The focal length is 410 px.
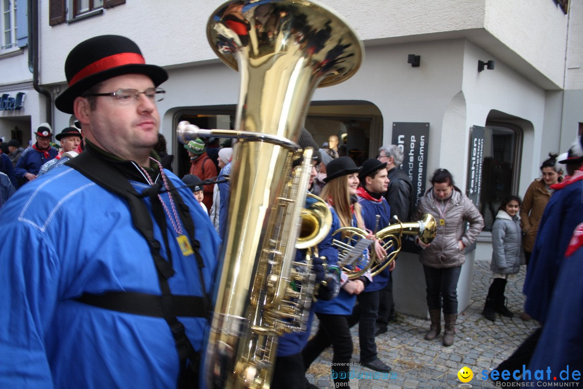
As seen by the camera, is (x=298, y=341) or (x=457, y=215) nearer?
(x=298, y=341)

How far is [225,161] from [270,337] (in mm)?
3697

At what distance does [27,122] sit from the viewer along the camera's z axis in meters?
13.4

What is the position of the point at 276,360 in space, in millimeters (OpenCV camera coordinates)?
(-85, 953, 2352)

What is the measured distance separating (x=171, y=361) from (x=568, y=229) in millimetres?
2648

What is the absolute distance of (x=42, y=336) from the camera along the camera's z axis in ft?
3.65

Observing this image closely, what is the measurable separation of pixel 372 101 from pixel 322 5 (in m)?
3.89

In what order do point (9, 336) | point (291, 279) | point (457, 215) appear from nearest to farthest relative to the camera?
point (9, 336) < point (291, 279) < point (457, 215)

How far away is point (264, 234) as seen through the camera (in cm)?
134

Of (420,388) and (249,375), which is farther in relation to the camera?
(420,388)

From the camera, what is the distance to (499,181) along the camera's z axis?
8344mm

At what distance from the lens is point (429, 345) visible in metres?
4.25

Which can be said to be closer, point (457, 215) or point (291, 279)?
point (291, 279)

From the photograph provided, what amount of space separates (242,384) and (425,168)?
4.05m

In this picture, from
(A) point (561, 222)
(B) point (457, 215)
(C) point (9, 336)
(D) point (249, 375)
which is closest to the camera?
(C) point (9, 336)

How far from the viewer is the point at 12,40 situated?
39.0 ft

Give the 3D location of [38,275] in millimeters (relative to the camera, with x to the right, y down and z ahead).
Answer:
(-682, 217, 1101)

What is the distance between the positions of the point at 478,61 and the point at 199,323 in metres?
4.73

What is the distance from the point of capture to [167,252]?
1.36 meters

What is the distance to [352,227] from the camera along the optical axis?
3.29 metres

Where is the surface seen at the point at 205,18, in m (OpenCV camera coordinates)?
(-1.41, -2.90, 6.72)

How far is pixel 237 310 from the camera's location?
1245mm

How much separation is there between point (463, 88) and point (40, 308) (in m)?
4.58
